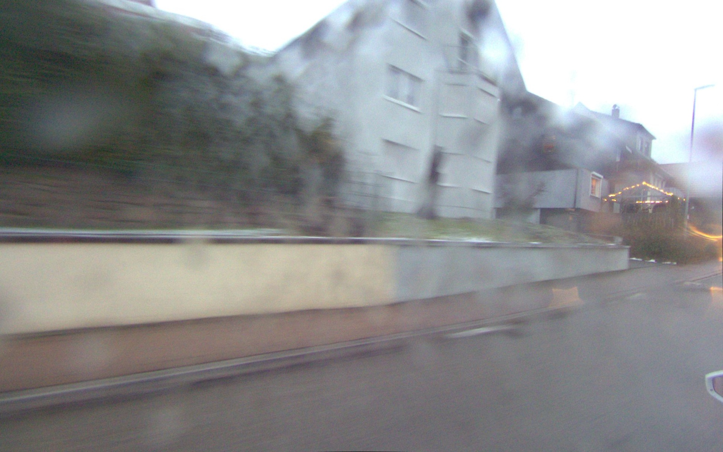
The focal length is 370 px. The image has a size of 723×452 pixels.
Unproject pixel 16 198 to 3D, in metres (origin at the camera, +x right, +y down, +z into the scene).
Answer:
(-5.73, -0.48, 6.10)

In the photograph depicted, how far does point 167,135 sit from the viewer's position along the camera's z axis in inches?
265

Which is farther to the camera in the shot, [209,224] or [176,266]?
[209,224]

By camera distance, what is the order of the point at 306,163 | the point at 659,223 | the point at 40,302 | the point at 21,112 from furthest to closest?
the point at 659,223, the point at 306,163, the point at 21,112, the point at 40,302

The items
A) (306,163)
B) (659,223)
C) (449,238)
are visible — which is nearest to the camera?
(449,238)

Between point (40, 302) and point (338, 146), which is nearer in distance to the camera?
point (40, 302)

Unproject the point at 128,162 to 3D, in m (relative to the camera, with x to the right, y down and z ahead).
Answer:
(-4.18, -1.12, 6.58)

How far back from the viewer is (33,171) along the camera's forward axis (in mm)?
6305

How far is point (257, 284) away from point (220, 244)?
2.64 ft

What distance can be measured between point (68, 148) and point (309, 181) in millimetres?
4986

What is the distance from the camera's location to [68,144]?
622 cm

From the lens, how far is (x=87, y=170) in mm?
6467

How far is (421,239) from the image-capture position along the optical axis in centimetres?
754

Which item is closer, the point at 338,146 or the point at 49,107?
the point at 49,107

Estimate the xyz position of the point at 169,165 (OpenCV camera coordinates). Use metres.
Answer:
(-3.58, -1.12, 6.81)

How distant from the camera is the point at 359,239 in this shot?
6.59m

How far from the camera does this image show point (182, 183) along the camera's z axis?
24.6 ft

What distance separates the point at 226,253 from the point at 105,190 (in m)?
3.02

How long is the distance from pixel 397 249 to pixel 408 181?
7619 millimetres

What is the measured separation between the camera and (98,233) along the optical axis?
5186 mm

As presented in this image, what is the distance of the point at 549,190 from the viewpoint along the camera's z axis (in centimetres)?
2335

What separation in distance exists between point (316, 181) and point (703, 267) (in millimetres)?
16680

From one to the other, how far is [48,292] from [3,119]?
3.28 metres
